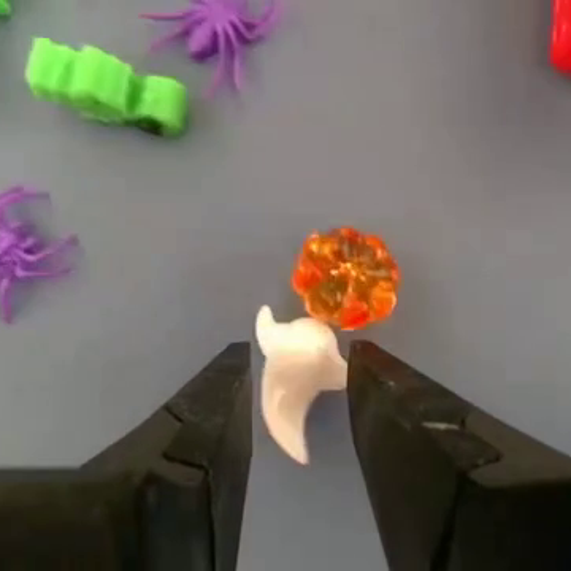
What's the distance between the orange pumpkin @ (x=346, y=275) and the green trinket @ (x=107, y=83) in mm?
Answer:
66 millimetres
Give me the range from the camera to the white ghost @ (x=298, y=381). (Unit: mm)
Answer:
118 millimetres
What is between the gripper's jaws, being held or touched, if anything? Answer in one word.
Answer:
Ghost
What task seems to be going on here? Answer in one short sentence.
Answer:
The gripper seems to be picking up a small white ghost-shaped trinket from a grey surface.
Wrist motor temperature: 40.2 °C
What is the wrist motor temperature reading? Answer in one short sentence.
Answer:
The wrist motor temperature is 40.2 °C.
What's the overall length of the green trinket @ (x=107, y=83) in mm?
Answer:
36 millimetres
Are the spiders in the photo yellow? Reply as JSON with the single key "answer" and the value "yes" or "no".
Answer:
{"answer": "no"}
